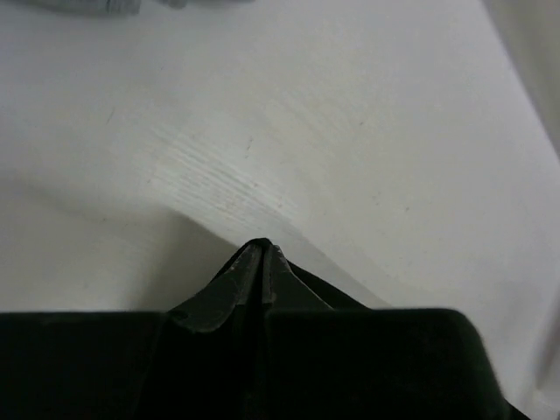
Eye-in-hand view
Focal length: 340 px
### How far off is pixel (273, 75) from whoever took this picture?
208 millimeters

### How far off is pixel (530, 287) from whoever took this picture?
462 millimeters

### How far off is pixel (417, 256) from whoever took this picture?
315 millimeters

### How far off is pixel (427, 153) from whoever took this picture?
298 millimeters

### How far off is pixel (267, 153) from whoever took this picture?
215 millimeters

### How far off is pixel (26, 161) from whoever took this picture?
152 millimeters

